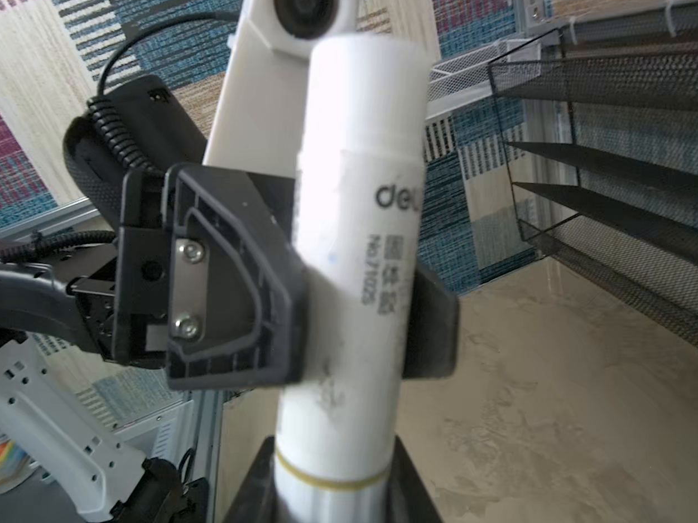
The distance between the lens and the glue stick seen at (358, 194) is 6cm.
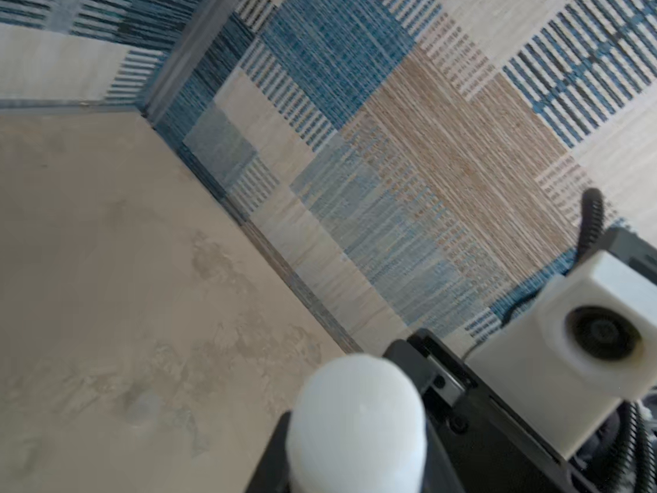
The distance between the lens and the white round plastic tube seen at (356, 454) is 6cm.
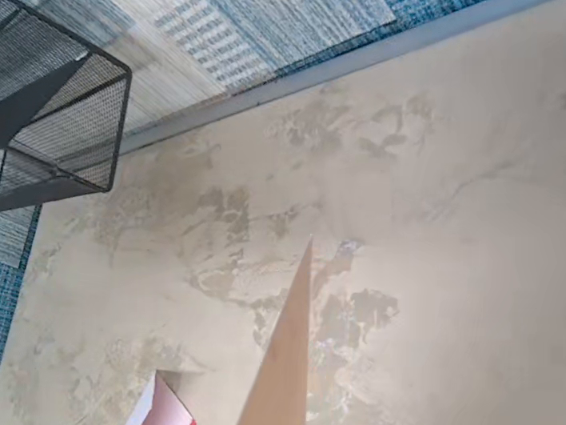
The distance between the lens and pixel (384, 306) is 37cm.
